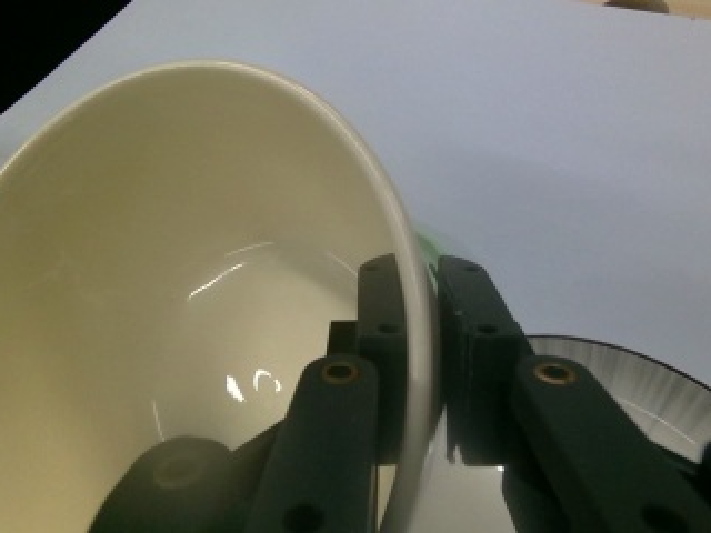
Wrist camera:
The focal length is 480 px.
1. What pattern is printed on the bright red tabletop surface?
The surface is plain and pale, not red
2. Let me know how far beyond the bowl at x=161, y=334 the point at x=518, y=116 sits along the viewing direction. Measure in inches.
5.1 in.
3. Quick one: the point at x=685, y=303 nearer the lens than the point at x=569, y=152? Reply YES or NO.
YES.
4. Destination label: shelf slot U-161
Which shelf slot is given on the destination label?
U-161
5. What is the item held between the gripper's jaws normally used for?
Holding food
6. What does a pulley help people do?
A pulley helps people lift heavy loads by redirecting or reducing the force needed.
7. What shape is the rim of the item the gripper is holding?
Its rim is round.
